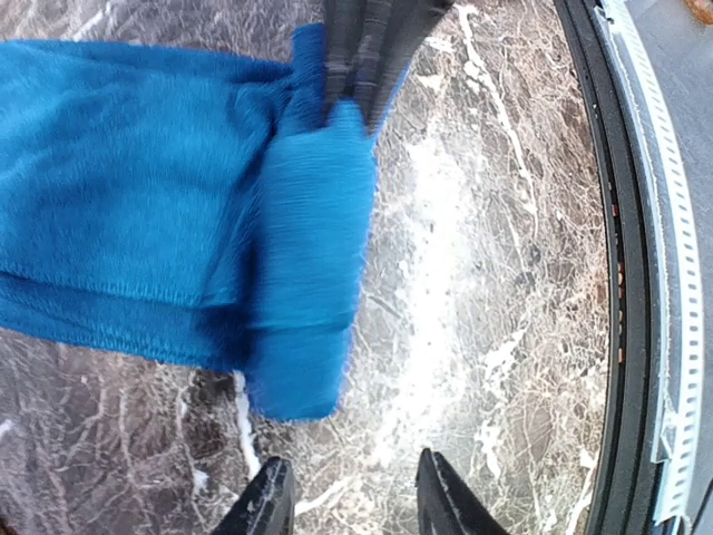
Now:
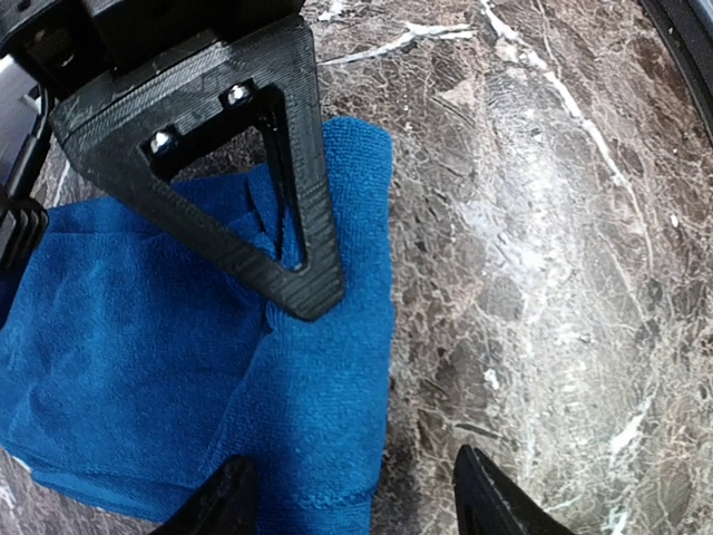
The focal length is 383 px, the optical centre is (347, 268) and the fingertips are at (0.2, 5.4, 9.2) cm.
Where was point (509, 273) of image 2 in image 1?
[432, 200]
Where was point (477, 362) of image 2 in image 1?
[395, 252]
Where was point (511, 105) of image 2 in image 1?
[462, 101]
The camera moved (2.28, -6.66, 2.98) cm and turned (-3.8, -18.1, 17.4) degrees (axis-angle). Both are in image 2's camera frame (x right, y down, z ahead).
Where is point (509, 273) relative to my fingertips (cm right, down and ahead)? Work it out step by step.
Same point in image 1: (432, 200)
Lens distortion: small
Without the rotation = (432, 200) rotated by (3.8, 18.1, -17.4) degrees = (541, 118)
Parallax in y = 118 - 273 = -155 px
Pixels from centre = 118 - 268 = -150 px
Depth = (focal length × move down - pixels from centre × move ahead) / parallax = (383 × (-6.66) - (-150) × 2.98) / (-155) = (-2550.78 - (-447)) / (-155) = -2103.78 / (-155) = 13.6 cm
Right of the camera ≈ 6.1 cm
Down from the camera ≈ 0.2 cm
From the fingertips = (right, down, depth) - fingertips = (6.1, 0.2, 13.6) - (0.2, 5.4, 9.2) = (5.9, -5.2, 4.4) cm
Would the fingertips close on that exact spot? no
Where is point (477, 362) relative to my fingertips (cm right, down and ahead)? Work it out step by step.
Same point in image 1: (395, 252)
Lens distortion: small
Without the rotation = (395, 252) rotated by (3.8, 18.1, -17.4) degrees = (514, 189)
Parallax in y = 189 - 362 = -173 px
Pixels from centre = 189 - 268 = -79 px
Depth = (focal length × move down - pixels from centre × move ahead) / parallax = (383 × (-6.66) - (-79) × 2.98) / (-173) = (-2550.78 - (-235.42)) / (-173) = -2315.36 / (-173) = 13.4 cm
Right of the camera ≈ 4.8 cm
Down from the camera ≈ 3.5 cm
From the fingertips = (right, down, depth) - fingertips = (4.8, 3.5, 13.4) - (0.2, 5.4, 9.2) = (4.6, -1.9, 4.2) cm
Would the fingertips close on that exact spot? no
